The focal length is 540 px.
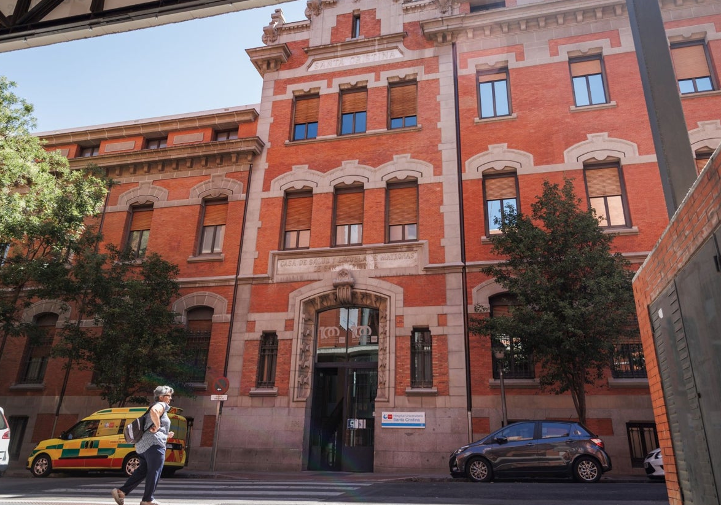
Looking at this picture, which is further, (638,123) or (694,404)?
(638,123)

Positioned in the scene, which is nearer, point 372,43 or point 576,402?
point 576,402

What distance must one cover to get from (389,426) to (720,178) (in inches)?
569

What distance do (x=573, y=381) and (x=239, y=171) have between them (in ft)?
48.5

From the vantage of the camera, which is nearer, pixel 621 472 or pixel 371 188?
pixel 621 472

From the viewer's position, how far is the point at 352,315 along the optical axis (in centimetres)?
1907

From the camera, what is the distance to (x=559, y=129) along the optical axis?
19.2 meters

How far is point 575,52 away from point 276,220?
12954 mm

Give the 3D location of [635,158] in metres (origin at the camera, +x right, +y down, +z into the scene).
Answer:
(9.27, -3.16, 18.14)

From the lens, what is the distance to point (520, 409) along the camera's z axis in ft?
53.2

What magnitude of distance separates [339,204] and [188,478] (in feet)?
35.2

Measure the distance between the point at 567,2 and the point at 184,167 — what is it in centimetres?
1656

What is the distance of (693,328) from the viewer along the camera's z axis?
451cm

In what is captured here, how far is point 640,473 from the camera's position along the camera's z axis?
15.1 meters

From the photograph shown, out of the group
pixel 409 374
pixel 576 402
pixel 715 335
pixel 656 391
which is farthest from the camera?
pixel 409 374

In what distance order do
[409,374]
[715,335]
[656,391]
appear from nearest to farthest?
[715,335]
[656,391]
[409,374]

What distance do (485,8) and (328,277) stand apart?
13189 mm

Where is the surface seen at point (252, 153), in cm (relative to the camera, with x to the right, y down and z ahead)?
(-438, -403, 2182)

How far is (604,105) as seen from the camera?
19036 millimetres

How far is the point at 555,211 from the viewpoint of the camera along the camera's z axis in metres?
15.6

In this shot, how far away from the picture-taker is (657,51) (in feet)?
20.3

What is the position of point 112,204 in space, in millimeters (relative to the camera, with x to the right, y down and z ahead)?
(-10706, -2057, 23239)

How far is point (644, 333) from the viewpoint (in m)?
6.15
